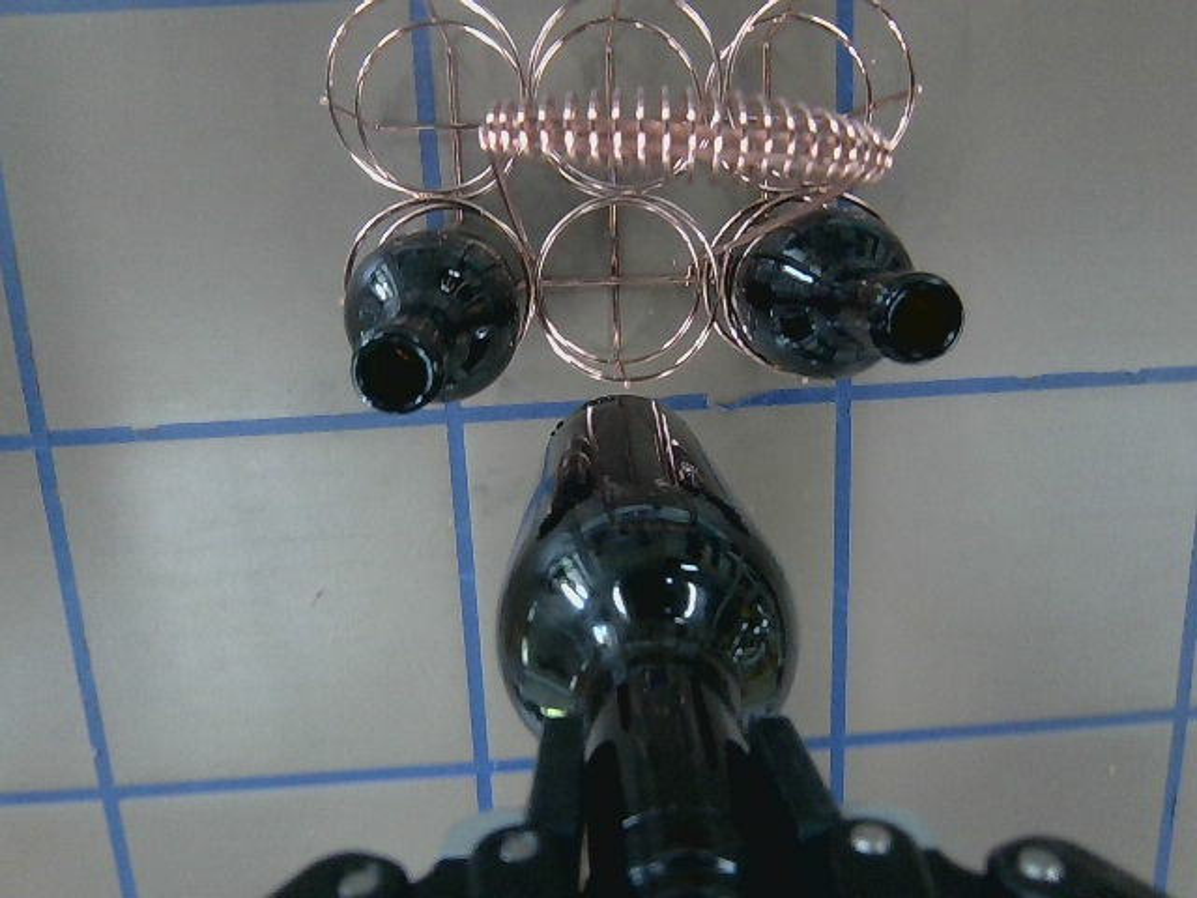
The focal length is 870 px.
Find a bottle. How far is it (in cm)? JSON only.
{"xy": [829, 298], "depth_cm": 32.8}
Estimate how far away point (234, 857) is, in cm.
58.2
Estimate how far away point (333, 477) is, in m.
0.528
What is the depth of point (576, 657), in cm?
17.6
